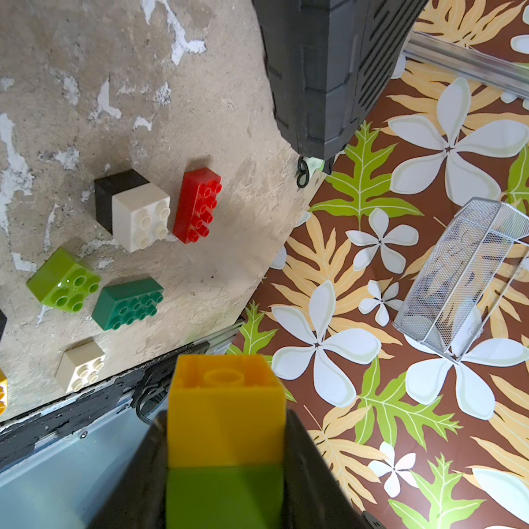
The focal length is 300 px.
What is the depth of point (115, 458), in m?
0.54
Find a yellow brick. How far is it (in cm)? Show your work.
Pixel: (228, 393)
Opposite edges: (168, 411), (285, 411)
Size in the image = 285 - 168 = 117 px
Real size ~ 3.1 cm
Distance from the camera = focal length * real size / size in the image = 300 * 3.1 / 117 = 7.9 cm
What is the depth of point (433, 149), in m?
0.67
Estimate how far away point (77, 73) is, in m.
0.15
